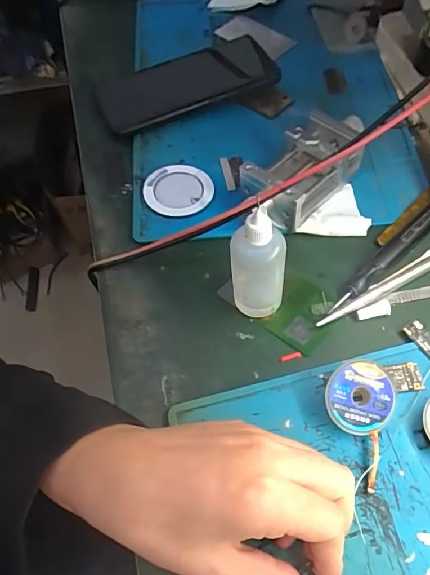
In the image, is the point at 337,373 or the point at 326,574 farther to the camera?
the point at 337,373

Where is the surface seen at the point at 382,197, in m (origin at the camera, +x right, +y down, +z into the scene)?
(0.146, -0.075, 0.381)

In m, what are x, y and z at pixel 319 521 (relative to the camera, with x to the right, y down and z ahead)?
(0.048, 0.107, 0.178)

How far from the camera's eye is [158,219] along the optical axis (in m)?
0.371

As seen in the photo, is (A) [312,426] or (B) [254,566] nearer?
(B) [254,566]

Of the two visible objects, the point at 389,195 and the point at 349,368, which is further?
the point at 389,195

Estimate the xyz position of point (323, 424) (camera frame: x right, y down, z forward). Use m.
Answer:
(0.069, 0.087, 0.258)

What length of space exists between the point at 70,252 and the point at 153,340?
3.689 feet

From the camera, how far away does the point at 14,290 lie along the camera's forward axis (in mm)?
1294

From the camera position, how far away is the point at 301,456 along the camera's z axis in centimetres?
19.9

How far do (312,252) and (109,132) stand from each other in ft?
0.716

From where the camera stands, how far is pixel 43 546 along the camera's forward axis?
0.357 metres

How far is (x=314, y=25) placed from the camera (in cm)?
52.5

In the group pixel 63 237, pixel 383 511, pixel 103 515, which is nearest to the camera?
pixel 103 515

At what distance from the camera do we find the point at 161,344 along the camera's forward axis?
305 millimetres

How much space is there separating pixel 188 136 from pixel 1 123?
1.113m

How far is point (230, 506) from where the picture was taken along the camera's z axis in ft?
0.566

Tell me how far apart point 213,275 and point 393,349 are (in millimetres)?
143

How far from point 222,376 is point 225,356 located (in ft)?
0.056

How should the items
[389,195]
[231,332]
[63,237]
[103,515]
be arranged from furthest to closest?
[63,237]
[389,195]
[231,332]
[103,515]

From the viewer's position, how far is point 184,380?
288 mm

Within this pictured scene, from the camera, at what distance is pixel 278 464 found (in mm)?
188

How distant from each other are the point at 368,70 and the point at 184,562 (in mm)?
468
